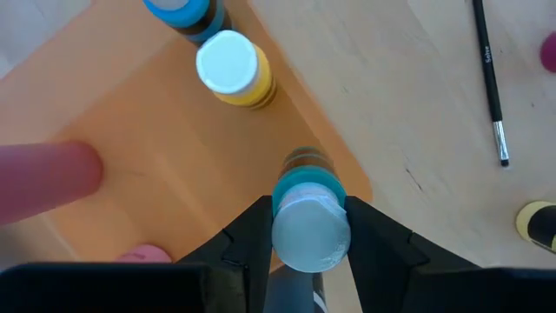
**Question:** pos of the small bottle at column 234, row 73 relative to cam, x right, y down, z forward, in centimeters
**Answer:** (-2.0, -3.7, 12.2)

